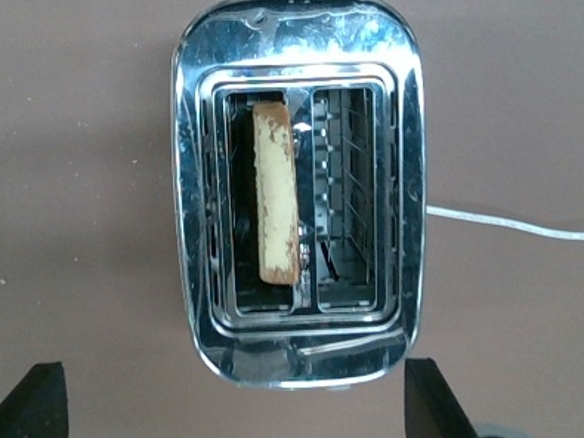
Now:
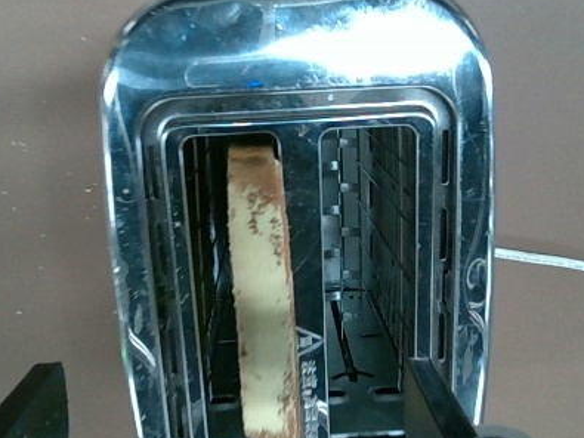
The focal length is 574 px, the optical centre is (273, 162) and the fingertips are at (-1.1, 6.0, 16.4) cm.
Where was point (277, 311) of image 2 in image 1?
[286, 188]
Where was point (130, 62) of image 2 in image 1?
[193, 45]
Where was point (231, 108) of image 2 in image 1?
[256, 75]
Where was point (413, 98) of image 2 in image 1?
[371, 70]
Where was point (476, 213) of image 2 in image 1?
[413, 145]
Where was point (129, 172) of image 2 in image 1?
[190, 115]
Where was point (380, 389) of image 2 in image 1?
[354, 282]
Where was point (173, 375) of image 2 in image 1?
[213, 257]
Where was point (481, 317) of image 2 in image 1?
[419, 218]
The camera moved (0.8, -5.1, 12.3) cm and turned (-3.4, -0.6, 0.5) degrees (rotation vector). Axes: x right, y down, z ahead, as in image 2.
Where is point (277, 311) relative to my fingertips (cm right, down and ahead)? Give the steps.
Match in image 1: (286, 188)
Lens distortion: small
Corrected for the turn = (286, 188) rotated by (3.4, 0.6, -0.5) degrees = (292, 154)
Shift in y = 154 - 311 = -157 px
Pixels from centre = 154 - 162 = -8 px
Depth = (focal length * move down - pixels from centre * move ahead) / shift = (574 * (-5.1) - (-8) * 12.3) / (-157) = (-2927.4 - (-98.4)) / (-157) = -2829 / (-157) = 18.0 cm
Right of the camera = (x - centre x) * depth / focal length = (277 - 273) * 18.0 / 574 = 0.1 cm
Down from the camera = (y - centre y) * depth / focal length = (311 - 162) * 18.0 / 574 = 4.7 cm
From the fingertips = (right, down, depth) - fingertips = (0.1, 4.7, 18.0) - (-1.1, 6.0, 16.4) = (1.2, -1.3, 1.6) cm
Between the fingers? no
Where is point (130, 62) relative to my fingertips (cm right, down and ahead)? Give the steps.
Match in image 1: (193, 45)
Lens distortion: small
Corrected for the turn = (193, 45) rotated by (3.4, 0.6, -0.5) degrees = (197, 10)
Shift in x = 197 - 130 = 67 px
Pixels from centre = 197 - 273 = -76 px
Depth = (focal length * move right - pixels from centre * move ahead) / shift = (574 * 0.8 - (-76) * 12.3) / 67 = (459.2 - (-934.8)) / 67 = 1394 / 67 = 20.8 cm
Right of the camera = (x - centre x) * depth / focal length = (130 - 273) * 20.8 / 574 = -5.2 cm
Down from the camera = (y - centre y) * depth / focal length = (62 - 162) * 20.8 / 574 = -3.6 cm
From the fingertips = (right, down, depth) - fingertips = (-5.2, -3.6, 20.8) - (-1.1, 6.0, 16.4) = (-4.1, -9.6, 4.4) cm
Between the fingers? no
